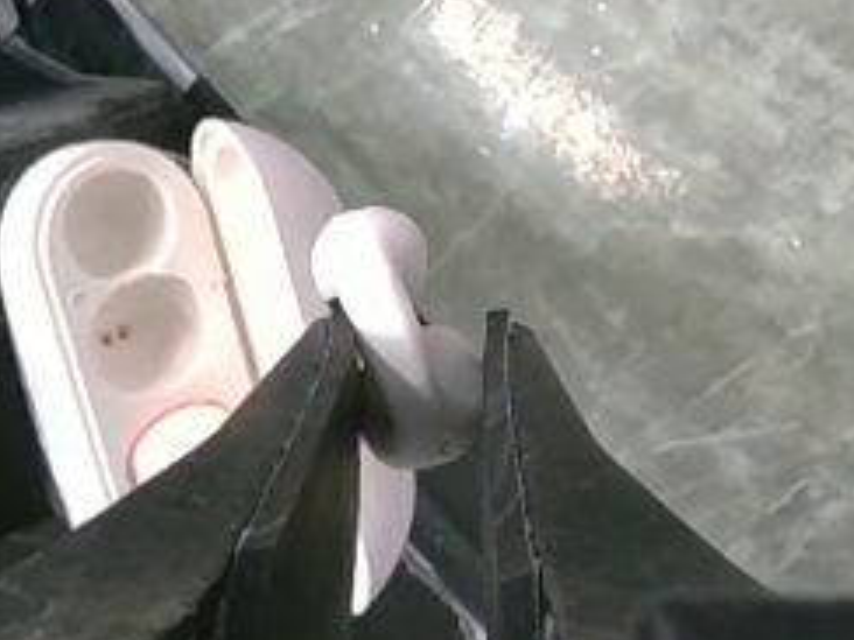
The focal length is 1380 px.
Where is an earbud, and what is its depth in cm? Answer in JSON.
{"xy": [369, 253], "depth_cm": 14.4}
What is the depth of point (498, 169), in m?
0.502
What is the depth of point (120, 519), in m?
0.091
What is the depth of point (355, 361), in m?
0.136
